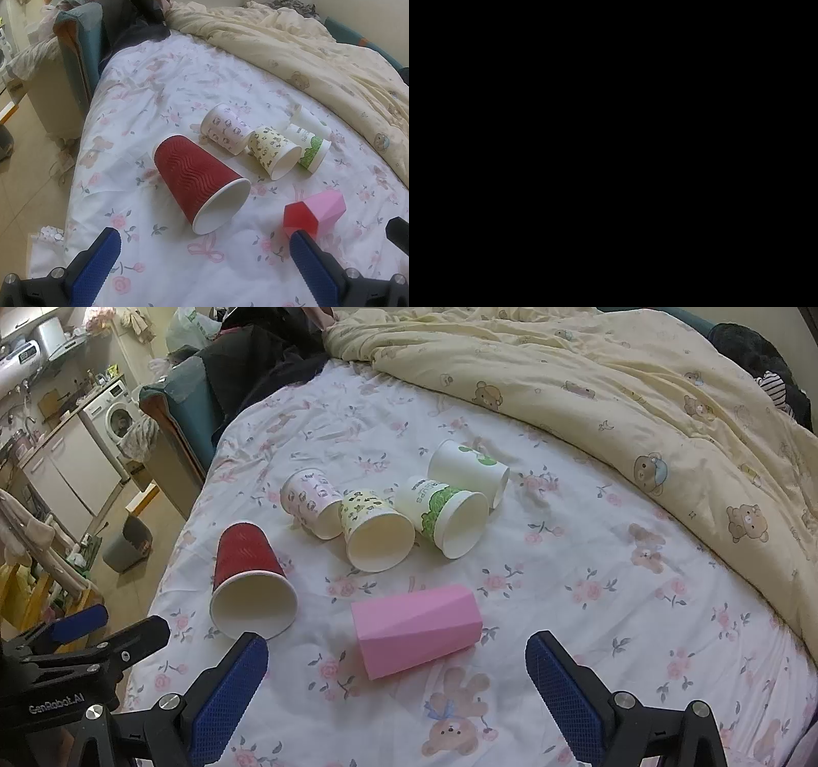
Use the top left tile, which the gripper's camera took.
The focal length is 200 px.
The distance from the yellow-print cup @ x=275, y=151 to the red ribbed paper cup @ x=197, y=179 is 13.4 centimetres.
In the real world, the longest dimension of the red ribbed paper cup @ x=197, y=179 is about 13.5 centimetres.
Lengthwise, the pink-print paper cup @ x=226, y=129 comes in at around 7.8 centimetres.
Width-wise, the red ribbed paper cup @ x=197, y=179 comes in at 7.1 centimetres.
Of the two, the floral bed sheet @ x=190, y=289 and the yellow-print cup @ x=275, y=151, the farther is the yellow-print cup.
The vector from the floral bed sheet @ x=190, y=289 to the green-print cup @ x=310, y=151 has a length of 27.3 centimetres.
